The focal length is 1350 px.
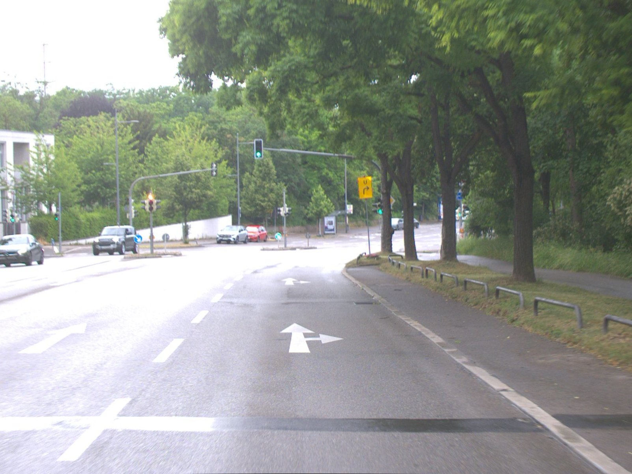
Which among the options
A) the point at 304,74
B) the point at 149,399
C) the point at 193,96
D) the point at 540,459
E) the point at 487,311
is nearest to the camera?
the point at 540,459

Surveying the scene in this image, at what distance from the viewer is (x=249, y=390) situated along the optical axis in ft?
43.4

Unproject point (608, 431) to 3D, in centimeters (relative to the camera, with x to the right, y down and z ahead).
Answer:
(221, 147, 1029)

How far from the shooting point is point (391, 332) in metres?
20.7

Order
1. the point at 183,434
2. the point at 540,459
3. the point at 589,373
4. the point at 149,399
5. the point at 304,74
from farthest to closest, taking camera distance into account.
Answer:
the point at 304,74 > the point at 589,373 > the point at 149,399 > the point at 183,434 > the point at 540,459

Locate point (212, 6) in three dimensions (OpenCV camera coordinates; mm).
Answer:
(-1687, -3751, 22087)

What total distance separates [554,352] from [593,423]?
573 cm

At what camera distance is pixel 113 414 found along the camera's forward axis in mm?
11245

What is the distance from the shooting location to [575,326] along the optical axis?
1888cm

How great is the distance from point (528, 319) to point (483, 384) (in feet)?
23.4

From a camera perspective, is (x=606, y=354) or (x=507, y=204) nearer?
(x=606, y=354)

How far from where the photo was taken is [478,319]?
2267 centimetres

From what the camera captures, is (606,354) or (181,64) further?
(181,64)

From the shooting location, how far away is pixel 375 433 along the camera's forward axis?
10.3 metres

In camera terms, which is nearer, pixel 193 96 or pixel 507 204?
pixel 193 96

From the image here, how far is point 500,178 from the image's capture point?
69.4 metres

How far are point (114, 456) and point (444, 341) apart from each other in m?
9.80

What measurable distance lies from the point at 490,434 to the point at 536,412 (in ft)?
3.64

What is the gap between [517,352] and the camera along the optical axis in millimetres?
16587

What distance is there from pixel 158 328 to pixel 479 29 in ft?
30.9

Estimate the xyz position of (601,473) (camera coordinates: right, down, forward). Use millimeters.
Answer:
(1798, 1481, 8560)

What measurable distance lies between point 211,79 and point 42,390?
13.1m

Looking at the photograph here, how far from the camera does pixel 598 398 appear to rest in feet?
39.9
